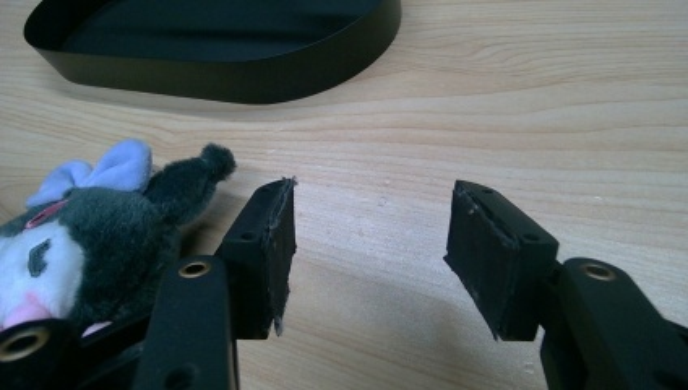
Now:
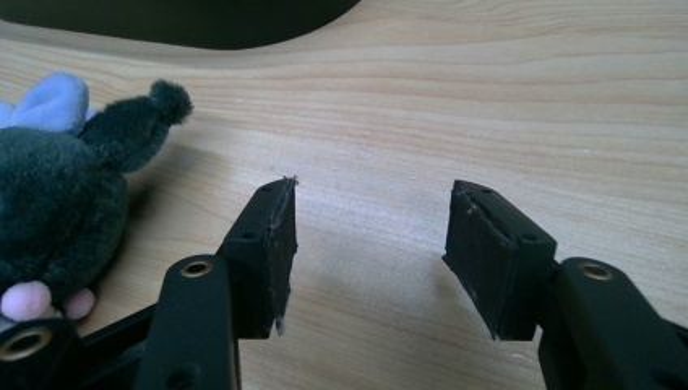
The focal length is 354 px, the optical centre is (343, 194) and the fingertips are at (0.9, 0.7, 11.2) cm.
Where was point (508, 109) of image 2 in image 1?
[521, 157]
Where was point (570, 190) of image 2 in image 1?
[582, 237]
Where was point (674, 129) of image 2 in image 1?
[686, 175]
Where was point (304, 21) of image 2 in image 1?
[328, 78]
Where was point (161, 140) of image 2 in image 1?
[210, 196]
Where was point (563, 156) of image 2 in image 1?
[575, 203]
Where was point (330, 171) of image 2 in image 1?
[353, 218]
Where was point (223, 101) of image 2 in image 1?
[256, 152]
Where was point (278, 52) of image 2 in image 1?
[306, 106]
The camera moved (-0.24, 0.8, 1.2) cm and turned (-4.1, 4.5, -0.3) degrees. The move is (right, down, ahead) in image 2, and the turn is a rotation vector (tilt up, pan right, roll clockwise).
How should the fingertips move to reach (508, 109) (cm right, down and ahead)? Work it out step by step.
In image 1: (521, 157)
Lens distortion: small
With the camera's turn undone = (521, 157) rotated by (4.1, -4.5, 0.3) degrees = (489, 134)
Parallax in y = 134 - 109 = 25 px
Pixels from centre = 134 - 194 = -60 px
Depth = (focal length × move down - pixels from centre × move ahead) / parallax = (354 × 0.8 - (-60) × 1.2) / 25 = (283.2 - (-72)) / 25 = 355.2 / 25 = 14.2 cm
Right of the camera = (x - centre x) × depth / focal length = (508 - 343) × 14.2 / 354 = 6.6 cm
Down from the camera = (y - centre y) × depth / focal length = (109 - 194) × 14.2 / 354 = -3.4 cm
From the fingertips = (right, down, depth) - fingertips = (6.6, -3.4, 14.2) - (0.9, 0.7, 11.2) = (5.7, -4.1, 3.0) cm
Would closing now pinch that exact spot? no
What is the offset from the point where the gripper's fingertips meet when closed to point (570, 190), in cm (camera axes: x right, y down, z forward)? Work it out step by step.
In image 1: (582, 237)
Lens distortion: small
With the camera's turn undone = (582, 237) rotated by (4.1, -4.5, 0.3) degrees = (542, 211)
Parallax in x = 542 - 570 = -28 px
Pixels from centre = 542 - 343 = 199 px
Depth = (focal length × move right - pixels from centre × move ahead) / parallax = (354 × (-0.24) - 199 × 1.2) / (-28) = (-84.96 - 238.8) / (-28) = -323.76 / (-28) = 11.6 cm
Right of the camera = (x - centre x) × depth / focal length = (570 - 343) × 11.6 / 354 = 7.4 cm
Down from the camera = (y - centre y) × depth / focal length = (190 - 194) × 11.6 / 354 = -0.1 cm
From the fingertips = (right, down, depth) - fingertips = (7.4, -0.1, 11.6) - (0.9, 0.7, 11.2) = (6.5, -0.8, 0.4) cm
Would closing now pinch that exact spot? no
